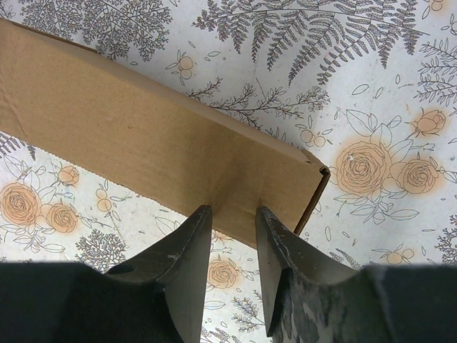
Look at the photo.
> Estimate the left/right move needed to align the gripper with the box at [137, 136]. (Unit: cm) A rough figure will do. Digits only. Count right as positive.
-5
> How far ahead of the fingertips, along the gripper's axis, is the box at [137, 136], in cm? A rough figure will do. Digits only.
3
